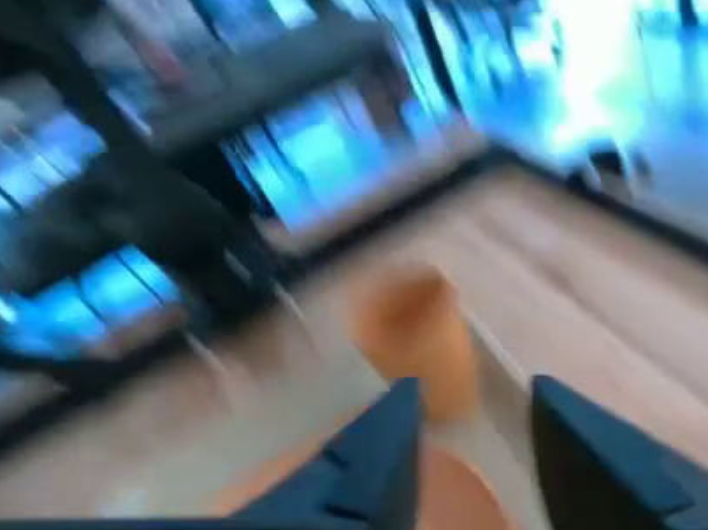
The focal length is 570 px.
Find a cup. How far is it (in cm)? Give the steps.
Location: (408, 309)
Endpoints: (388, 272), (443, 421)
Size in the image = sqrt((443 - 388)^2 + (421 - 272)^2) = 159 px
True size: about 11.9 cm
Distance = focal length * true size / size in the image = 570 * 11.9 / 159 = 42.7 cm
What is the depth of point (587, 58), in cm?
322.9
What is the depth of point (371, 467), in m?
0.069
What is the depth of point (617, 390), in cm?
40.9
